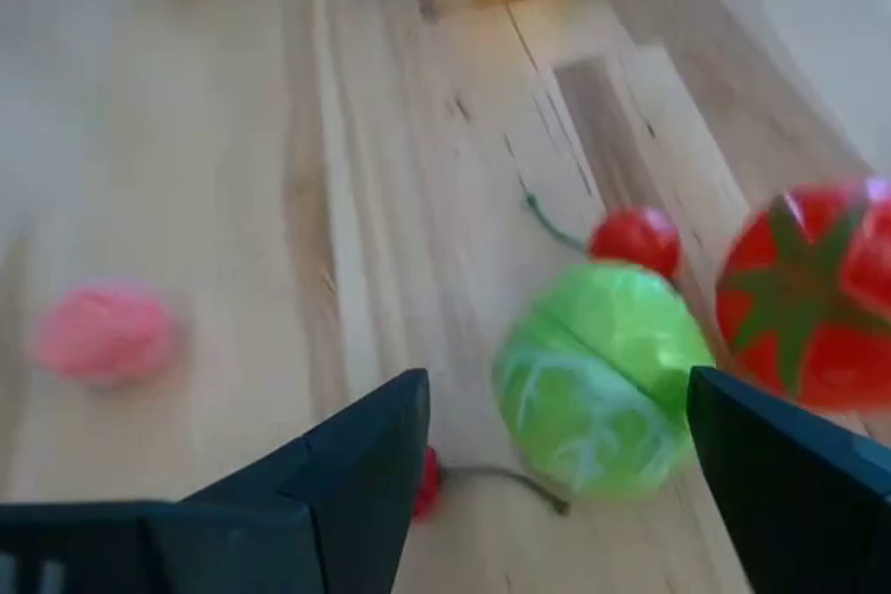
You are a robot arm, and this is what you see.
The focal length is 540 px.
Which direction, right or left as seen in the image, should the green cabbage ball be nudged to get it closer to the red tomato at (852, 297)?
right
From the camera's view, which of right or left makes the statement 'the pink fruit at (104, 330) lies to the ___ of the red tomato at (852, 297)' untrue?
right
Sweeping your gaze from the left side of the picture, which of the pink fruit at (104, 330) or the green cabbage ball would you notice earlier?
the pink fruit
